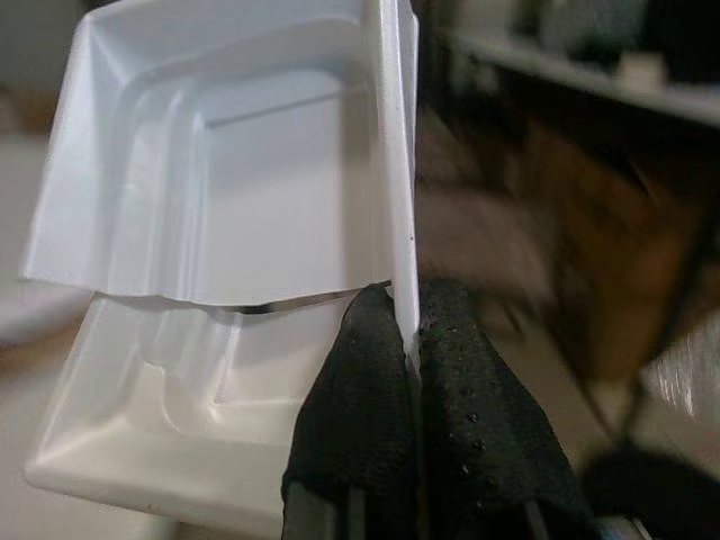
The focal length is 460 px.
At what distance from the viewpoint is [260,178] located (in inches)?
6.25

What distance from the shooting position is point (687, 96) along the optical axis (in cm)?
83.2

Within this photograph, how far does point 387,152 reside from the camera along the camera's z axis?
0.088 m

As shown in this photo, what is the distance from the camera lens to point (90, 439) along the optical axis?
135 millimetres

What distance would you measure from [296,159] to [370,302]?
0.298 feet

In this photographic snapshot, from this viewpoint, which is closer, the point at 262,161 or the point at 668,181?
the point at 262,161

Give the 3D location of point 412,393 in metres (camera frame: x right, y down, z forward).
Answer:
(0.008, 0.020, 0.073)

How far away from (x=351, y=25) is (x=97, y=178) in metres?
0.099

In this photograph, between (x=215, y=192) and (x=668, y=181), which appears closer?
(x=215, y=192)

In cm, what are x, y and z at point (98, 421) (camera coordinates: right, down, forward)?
(-8.1, 4.7, 13.9)

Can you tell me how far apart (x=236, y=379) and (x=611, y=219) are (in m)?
0.989

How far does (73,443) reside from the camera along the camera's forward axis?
0.133m

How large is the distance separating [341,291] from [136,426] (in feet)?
0.252

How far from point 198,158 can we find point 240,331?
0.222ft

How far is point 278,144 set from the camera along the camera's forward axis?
0.159 metres

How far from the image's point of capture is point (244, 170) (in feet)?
0.532

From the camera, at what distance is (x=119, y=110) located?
6.41 inches

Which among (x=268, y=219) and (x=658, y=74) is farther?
(x=658, y=74)

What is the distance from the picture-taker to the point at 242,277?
0.153m

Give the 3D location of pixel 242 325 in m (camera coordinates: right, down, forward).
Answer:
(-0.040, 0.019, 0.153)

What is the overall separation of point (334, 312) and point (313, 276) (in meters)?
0.013
